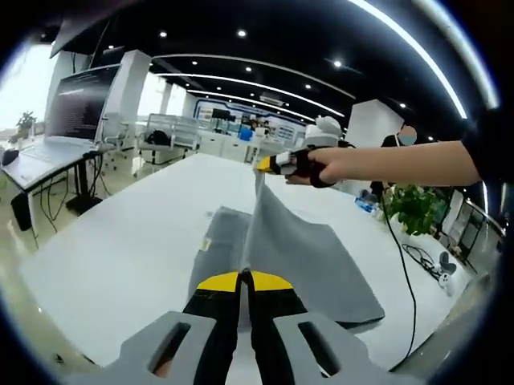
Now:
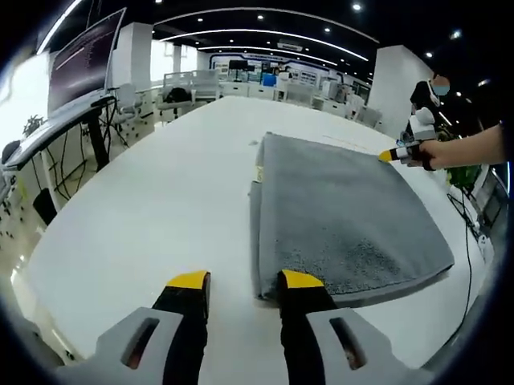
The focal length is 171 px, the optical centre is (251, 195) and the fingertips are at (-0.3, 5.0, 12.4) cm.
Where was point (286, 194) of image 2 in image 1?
[217, 261]
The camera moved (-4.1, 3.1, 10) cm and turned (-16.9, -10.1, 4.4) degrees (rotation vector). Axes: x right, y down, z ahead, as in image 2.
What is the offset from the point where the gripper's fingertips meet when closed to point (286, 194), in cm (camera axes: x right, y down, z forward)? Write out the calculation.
In image 1: (217, 261)
Lens distortion: too large to triangulate
Depth ≈ 20.4 cm
Right of the camera = (x - centre x) · depth / focal length = (286 - 251) · 20.4 / 171 = 4.2 cm
Down from the camera = (y - centre y) · depth / focal length = (194 - 195) · 20.4 / 171 = -0.1 cm
Offset = (right, down, depth) - fingertips = (4.2, -0.1, 20.4) - (-0.3, 5.0, 12.4) = (4.5, -5.1, 8.0) cm
Between the fingers? no
